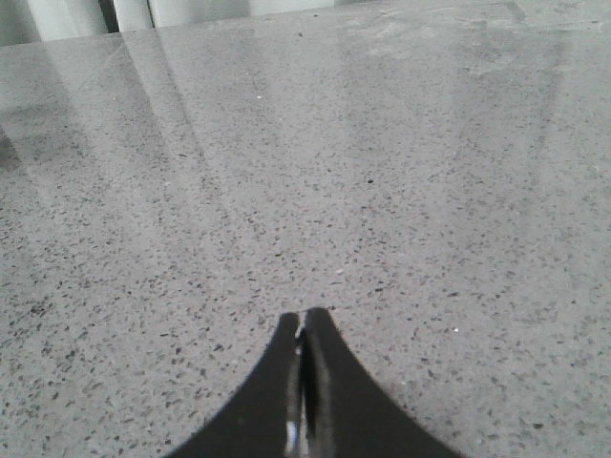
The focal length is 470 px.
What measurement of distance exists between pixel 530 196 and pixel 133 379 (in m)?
0.193

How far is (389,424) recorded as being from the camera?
0.223ft

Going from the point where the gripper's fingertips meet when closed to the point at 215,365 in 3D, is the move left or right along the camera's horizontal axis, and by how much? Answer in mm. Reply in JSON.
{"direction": "left", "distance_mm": 34}

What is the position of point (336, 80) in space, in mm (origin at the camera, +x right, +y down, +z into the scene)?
(28, -112, 385)

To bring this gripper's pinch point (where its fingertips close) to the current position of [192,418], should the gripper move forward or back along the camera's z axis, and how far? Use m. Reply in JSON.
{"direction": "forward", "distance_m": 0.036}

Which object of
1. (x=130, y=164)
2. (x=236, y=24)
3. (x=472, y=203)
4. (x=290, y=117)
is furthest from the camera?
(x=236, y=24)

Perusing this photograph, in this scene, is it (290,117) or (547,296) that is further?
(290,117)

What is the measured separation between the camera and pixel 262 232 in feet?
0.751

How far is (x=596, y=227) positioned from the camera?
0.205 meters

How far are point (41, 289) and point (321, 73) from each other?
27.8 centimetres

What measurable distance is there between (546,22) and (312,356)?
468 millimetres

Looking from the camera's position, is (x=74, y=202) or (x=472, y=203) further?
(x=74, y=202)

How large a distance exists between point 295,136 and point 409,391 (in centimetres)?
19.6

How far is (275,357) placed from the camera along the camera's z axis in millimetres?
89

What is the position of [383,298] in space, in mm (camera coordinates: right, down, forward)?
(32, 32, 185)

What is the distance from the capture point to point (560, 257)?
19.3 cm

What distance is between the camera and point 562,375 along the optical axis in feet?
0.494

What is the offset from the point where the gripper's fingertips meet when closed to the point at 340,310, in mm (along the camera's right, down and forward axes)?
(12, 4, 66)

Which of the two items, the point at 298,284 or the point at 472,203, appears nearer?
the point at 298,284

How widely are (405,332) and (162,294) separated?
10.2 cm

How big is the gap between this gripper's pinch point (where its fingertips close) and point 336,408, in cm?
4.4

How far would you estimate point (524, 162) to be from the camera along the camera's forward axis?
0.253m

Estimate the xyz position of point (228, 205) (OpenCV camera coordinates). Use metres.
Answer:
(-0.040, -0.007, 0.252)

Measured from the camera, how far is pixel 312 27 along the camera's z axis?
527 mm

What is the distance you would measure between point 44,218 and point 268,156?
13.1 centimetres

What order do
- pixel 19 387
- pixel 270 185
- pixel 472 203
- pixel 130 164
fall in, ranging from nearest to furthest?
pixel 19 387 < pixel 472 203 < pixel 270 185 < pixel 130 164

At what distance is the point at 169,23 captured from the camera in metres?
0.599
